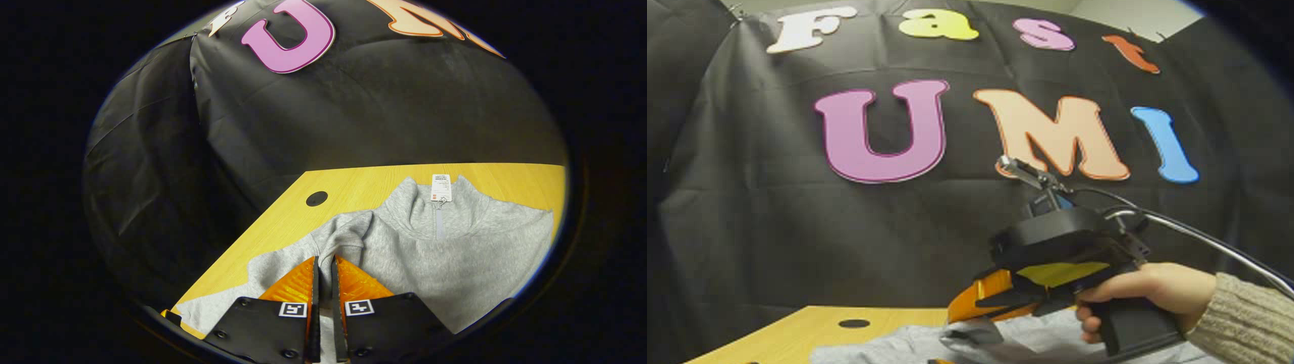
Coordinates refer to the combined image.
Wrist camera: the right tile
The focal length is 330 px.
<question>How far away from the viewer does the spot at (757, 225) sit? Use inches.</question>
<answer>26.4 inches</answer>
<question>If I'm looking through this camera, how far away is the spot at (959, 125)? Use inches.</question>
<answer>34.0 inches</answer>
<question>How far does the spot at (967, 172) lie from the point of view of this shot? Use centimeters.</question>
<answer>83.1 centimeters</answer>
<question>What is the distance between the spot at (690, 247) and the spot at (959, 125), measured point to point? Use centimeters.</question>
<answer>78.7 centimeters</answer>
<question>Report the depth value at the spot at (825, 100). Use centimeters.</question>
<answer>80.0 centimeters</answer>
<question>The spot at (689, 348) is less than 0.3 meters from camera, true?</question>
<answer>No</answer>
